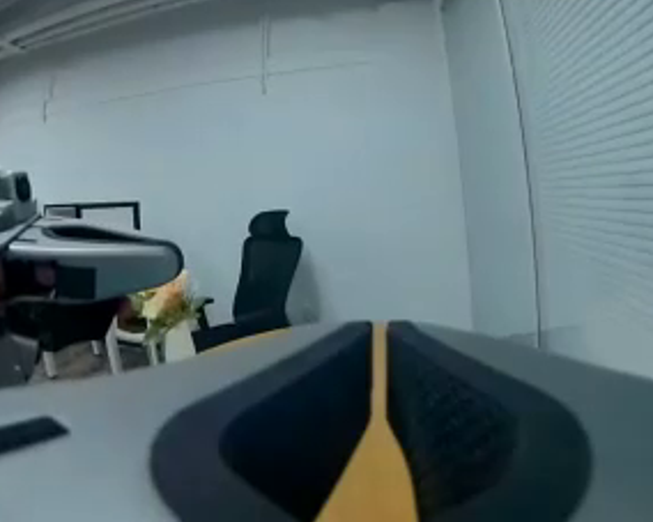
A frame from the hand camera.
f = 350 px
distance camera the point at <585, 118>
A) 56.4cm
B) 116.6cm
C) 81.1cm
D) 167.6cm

A

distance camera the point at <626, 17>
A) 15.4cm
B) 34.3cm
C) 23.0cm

B

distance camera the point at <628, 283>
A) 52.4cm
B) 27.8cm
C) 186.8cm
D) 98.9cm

A

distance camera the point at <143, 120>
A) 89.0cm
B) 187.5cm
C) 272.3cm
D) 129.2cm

C

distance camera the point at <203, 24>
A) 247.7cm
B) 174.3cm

A

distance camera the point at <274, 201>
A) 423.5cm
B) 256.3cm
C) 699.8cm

B

